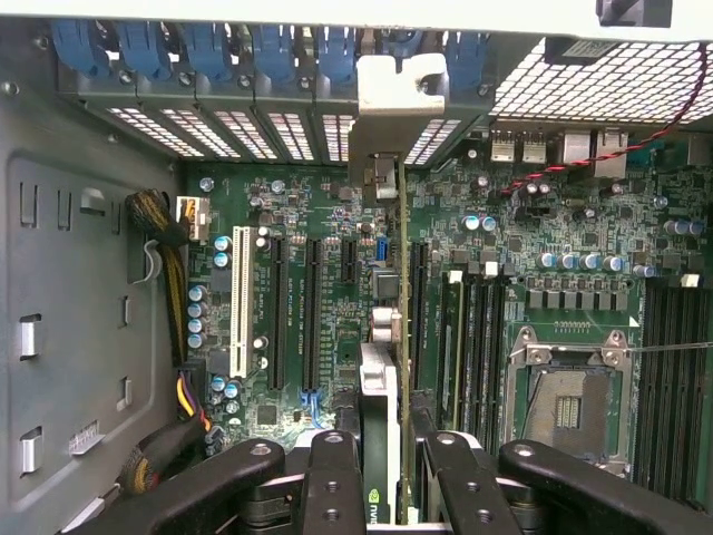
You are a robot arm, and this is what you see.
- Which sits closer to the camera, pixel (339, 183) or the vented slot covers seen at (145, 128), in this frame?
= vented slot covers seen at (145, 128)
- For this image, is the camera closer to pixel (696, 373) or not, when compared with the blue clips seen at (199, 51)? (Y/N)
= N
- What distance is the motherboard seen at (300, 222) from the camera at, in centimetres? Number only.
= 26
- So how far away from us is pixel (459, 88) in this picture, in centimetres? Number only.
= 15
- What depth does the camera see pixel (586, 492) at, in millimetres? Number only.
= 85
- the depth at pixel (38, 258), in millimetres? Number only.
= 143
